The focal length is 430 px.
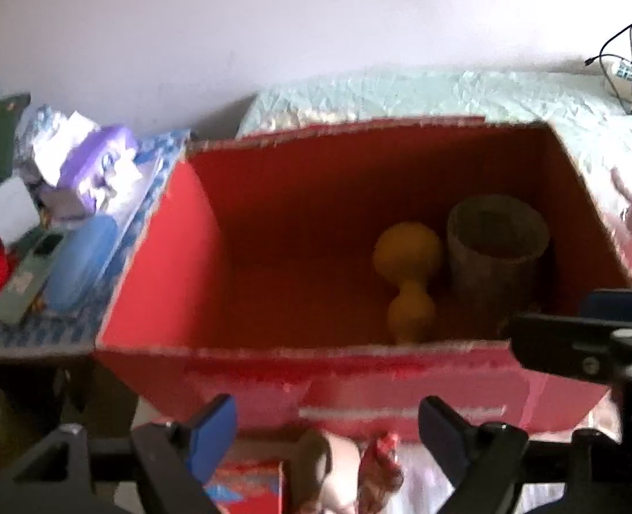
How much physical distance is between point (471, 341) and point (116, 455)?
26.0 cm

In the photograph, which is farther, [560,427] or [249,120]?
[249,120]

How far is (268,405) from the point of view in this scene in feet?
0.747

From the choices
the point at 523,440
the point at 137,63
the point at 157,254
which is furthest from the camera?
the point at 137,63

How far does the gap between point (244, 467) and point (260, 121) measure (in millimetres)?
476

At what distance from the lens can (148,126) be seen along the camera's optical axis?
64.0 centimetres

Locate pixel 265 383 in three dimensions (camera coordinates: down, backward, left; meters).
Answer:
(0.063, -0.208, 0.026)

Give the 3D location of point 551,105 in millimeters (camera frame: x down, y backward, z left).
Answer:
(-243, -559, -359)

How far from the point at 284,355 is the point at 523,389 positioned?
125mm

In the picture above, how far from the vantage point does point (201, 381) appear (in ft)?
0.704

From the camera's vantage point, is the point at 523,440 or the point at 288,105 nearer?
the point at 523,440

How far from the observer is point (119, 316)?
0.745ft

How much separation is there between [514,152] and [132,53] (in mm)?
553

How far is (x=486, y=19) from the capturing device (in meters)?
0.552

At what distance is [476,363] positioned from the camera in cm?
17.9

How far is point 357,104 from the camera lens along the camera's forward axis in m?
0.605

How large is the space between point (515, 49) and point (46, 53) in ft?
2.432

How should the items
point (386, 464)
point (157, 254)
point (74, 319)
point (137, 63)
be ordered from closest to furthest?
point (386, 464)
point (157, 254)
point (74, 319)
point (137, 63)

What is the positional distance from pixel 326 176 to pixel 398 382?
17.7 centimetres

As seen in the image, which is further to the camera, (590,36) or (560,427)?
(590,36)

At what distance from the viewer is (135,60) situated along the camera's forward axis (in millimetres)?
561

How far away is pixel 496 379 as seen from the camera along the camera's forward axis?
19.0 centimetres

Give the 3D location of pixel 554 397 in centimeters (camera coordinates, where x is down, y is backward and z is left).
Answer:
(7.6, -20.2, -13.3)
